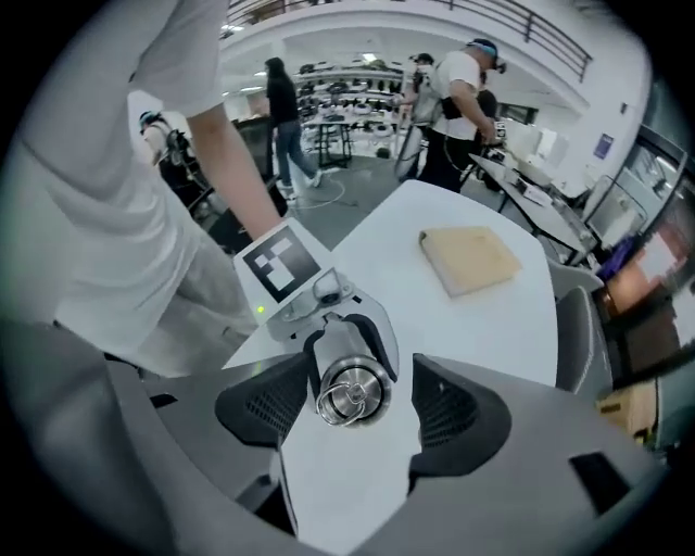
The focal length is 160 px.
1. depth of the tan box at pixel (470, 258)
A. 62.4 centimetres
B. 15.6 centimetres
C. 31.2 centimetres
C.
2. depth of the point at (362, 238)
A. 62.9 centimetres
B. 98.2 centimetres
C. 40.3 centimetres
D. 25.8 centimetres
C.
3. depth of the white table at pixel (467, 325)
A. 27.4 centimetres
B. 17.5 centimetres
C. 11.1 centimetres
A.
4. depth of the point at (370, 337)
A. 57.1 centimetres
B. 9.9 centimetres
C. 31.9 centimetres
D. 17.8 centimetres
D.
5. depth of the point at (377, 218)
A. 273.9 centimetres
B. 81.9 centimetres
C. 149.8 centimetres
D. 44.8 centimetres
D.
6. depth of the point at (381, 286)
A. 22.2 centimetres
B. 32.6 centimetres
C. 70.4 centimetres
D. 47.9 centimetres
B.
